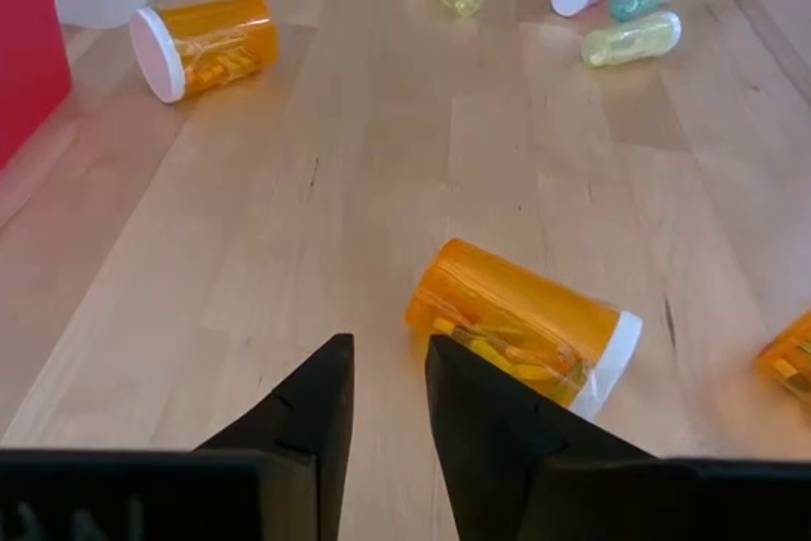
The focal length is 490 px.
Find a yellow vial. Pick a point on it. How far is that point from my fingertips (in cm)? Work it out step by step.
Where the fingertips would meet: at (392, 360), depth: about 11.0 cm
Yellow vial: at (645, 38), depth: about 30.4 cm
Forward = object depth - fingertip depth = 30.4 - 11.0 = 19.4 cm
Right of the fingertips: about 17.8 cm
Down from the fingertips: about -16.9 cm
Total distance = sqrt(forward^2 + right^2 + down^2) = sqrt(19.4^2 + 17.8^2 + (-16.9)^2) = 31.3 cm
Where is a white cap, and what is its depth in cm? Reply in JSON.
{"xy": [156, 54], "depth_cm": 23.4}
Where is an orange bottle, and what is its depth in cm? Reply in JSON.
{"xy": [203, 44], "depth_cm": 23.8}
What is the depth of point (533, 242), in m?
0.215
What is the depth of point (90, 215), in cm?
20.5
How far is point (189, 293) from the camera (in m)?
0.186
